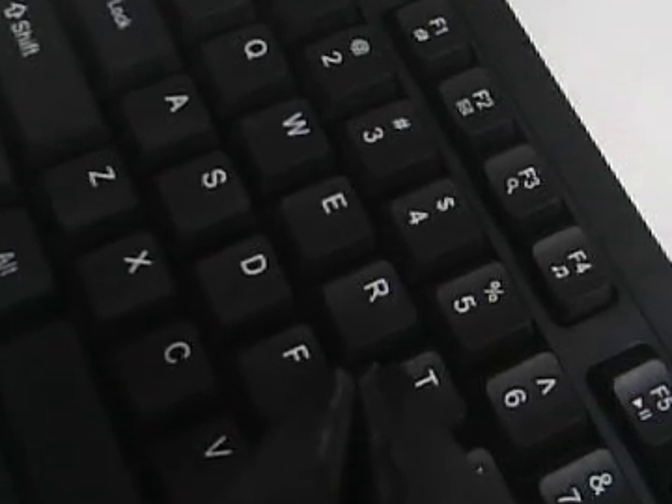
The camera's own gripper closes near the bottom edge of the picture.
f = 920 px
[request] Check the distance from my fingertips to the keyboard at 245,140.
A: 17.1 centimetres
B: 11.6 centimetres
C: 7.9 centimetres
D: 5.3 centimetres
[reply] C
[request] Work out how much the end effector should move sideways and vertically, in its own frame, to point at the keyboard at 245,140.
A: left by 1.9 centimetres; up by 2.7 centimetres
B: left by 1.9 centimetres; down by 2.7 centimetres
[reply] A
